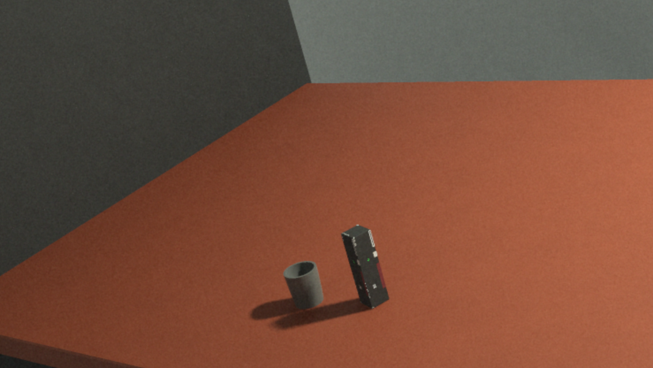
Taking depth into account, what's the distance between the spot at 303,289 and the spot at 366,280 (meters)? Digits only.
0.076
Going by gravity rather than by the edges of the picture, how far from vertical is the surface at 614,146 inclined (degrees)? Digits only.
90
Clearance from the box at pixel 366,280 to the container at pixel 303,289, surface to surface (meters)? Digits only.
0.046
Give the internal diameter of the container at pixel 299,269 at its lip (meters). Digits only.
0.031
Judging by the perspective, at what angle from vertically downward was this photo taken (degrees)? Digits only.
68
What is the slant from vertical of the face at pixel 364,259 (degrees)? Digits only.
0
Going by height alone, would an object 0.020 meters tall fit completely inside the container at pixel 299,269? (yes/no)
yes
